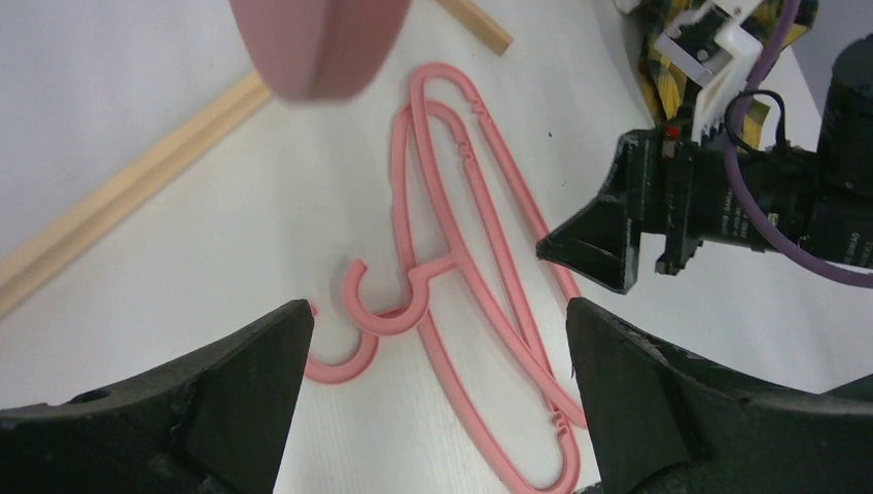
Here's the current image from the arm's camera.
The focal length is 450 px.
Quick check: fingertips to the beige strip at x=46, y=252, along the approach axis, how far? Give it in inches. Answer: 4.4 in
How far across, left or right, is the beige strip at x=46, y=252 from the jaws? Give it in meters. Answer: left 0.272 m
